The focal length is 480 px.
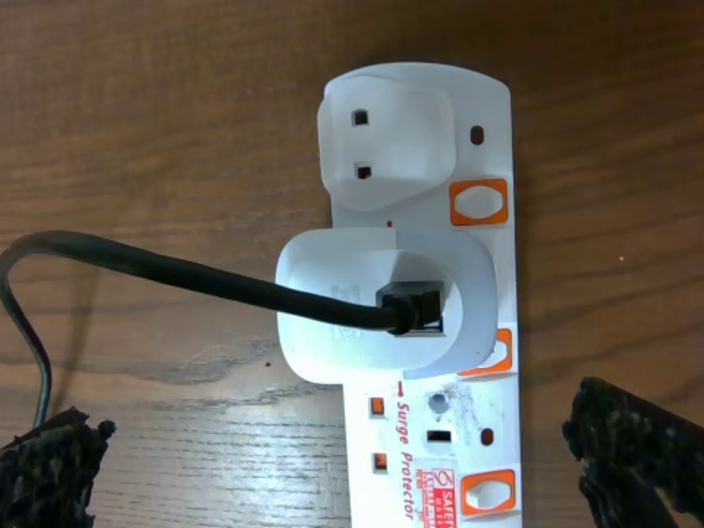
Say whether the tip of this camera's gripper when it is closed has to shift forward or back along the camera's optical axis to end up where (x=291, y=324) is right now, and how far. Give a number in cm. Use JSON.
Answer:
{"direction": "forward", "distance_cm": 5.5}

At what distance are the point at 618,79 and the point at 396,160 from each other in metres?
0.091

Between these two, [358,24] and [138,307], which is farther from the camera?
[138,307]

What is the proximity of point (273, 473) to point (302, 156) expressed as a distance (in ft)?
0.472

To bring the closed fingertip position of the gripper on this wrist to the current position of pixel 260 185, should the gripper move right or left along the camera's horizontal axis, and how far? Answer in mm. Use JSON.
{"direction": "left", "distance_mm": 32}

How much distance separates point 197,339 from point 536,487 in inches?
6.26

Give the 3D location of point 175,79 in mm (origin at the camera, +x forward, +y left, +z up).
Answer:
(204, 78, 82)

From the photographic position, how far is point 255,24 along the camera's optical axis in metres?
0.197

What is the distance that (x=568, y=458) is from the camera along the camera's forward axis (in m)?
0.200

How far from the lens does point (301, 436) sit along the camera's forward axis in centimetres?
21.4

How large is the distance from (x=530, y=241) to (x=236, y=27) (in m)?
0.150

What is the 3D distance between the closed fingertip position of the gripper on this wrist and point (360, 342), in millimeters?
52

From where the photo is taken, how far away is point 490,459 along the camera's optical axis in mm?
181

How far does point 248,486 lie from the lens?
0.220 metres

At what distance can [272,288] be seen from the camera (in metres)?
0.086

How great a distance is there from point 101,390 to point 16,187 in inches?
4.29

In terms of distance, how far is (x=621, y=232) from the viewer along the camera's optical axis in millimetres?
189

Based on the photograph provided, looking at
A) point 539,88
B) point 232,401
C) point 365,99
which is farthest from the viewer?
point 232,401

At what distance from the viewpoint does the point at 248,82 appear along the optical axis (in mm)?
200

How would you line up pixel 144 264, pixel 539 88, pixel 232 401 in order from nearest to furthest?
pixel 144 264 < pixel 539 88 < pixel 232 401

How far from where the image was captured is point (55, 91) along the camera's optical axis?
0.212 m

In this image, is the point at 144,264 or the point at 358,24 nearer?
the point at 144,264

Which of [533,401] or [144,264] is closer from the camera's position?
[144,264]

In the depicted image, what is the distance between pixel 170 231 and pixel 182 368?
65 mm

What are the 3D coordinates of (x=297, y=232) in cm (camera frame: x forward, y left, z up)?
(20.4, 2.4, 1.4)

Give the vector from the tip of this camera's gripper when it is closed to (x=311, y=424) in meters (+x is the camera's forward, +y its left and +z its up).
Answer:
(0.118, 0.010, -0.037)

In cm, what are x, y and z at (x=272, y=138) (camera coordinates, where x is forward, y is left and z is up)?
(20.1, 3.5, 5.4)
